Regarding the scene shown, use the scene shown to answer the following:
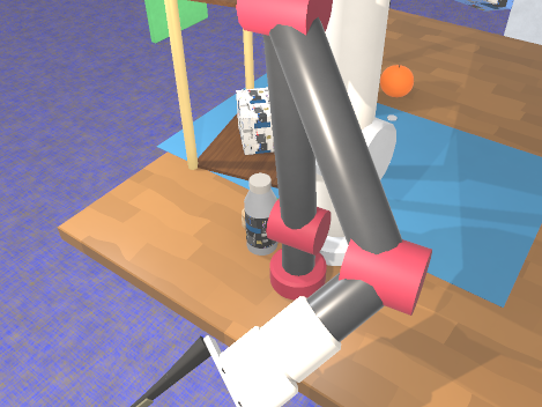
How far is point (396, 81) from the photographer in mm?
1079

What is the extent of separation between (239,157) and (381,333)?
0.42m

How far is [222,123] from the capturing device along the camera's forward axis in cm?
105.8

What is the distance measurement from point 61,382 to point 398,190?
116.1 cm

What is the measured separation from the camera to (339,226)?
2.468 ft

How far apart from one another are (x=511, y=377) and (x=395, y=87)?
2.082 feet

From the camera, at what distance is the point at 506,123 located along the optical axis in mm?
1046

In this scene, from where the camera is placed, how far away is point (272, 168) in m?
0.94

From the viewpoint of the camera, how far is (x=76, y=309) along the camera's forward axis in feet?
5.67

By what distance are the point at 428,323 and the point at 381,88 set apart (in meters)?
0.58

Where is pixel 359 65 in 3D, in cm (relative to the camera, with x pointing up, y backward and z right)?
(15.5, -58.5, 10.0)

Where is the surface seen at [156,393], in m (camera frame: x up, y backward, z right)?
(-0.175, -0.498, -0.105)

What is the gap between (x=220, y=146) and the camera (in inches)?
38.88

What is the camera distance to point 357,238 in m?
0.44
